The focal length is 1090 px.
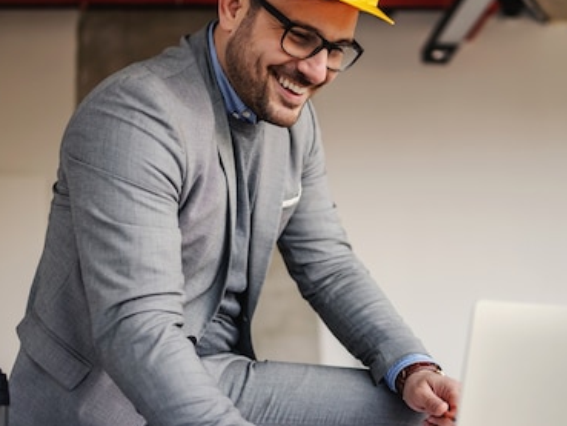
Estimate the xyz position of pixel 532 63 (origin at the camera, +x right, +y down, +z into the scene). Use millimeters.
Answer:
(1382, -828, 6002)

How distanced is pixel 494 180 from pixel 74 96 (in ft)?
7.50

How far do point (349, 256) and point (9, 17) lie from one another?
14.6 ft

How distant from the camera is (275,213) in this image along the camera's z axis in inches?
69.8

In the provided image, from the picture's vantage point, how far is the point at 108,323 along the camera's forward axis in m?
1.35

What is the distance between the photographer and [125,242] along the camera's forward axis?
54.6 inches

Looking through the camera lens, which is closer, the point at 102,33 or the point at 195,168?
the point at 195,168

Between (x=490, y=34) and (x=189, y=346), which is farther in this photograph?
(x=490, y=34)

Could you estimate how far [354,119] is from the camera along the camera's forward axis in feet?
19.3

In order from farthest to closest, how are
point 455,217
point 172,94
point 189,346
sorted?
point 455,217
point 172,94
point 189,346

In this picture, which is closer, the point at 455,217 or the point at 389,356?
the point at 389,356

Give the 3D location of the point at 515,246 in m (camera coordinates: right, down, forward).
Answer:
(1.24, 0.18, 5.77)

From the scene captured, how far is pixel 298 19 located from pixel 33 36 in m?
4.50

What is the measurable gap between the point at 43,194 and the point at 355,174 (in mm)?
1617

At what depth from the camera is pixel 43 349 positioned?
1.58 meters

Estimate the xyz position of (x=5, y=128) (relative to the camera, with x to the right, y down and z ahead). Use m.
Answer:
(-1.45, -0.44, 5.77)

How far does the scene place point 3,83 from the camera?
5.84 meters

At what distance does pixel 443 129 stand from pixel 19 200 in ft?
7.41

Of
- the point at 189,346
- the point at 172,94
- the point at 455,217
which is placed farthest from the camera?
the point at 455,217

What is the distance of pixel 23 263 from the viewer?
17.7ft

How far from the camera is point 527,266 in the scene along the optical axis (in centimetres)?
575

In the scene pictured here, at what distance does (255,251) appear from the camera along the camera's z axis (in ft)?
5.78

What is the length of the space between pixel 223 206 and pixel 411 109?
4.36m
